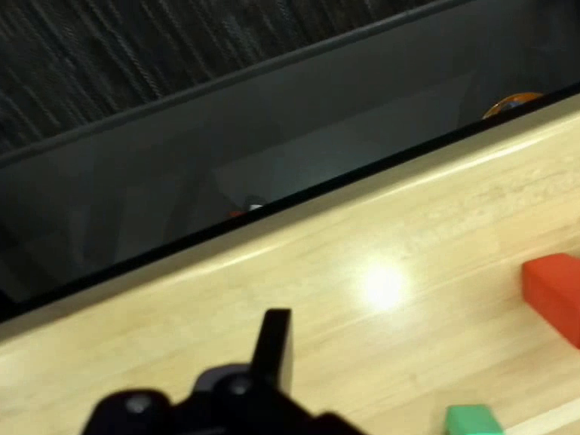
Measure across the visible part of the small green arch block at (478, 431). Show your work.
True size ≈ 5.2 cm
Edge pixels: (443, 430), (505, 433)
Size in pixels = √((505 − 443)² + (433 − 430)²) = 62 px
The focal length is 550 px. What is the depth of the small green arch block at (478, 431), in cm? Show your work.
Depth = focal length × true size ÷ size in pixels = 550 × 5.2 ÷ 62 = 46.1 cm
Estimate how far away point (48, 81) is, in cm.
117.2
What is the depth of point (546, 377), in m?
0.491
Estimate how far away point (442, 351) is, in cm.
45.0
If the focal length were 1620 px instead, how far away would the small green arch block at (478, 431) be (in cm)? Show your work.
Depth = focal length × true size ÷ size in pixels = 1620 × 5.2 ÷ 62 = 135.9 cm
